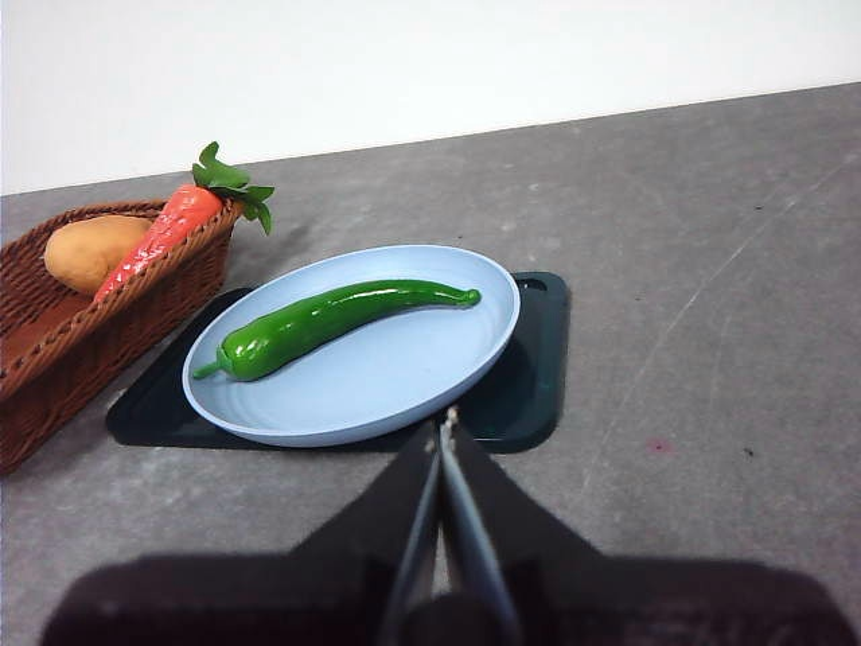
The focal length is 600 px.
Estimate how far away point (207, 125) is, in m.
0.789
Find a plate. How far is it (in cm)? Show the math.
Pixel: (390, 373)
Endpoints: (189, 401), (518, 292)
Size in pixels = √((518 − 189)² + (401 − 292)²) = 347 px
Physical size ≈ 18.8 cm
Depth = focal length × physical size / size in pixels = 600 × 18.8 / 347 = 32.5 cm
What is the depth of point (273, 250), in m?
0.546
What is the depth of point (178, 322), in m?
0.452
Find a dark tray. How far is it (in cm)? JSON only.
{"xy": [509, 409], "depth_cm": 30.7}
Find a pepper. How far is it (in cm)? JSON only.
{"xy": [297, 329], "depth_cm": 36.8}
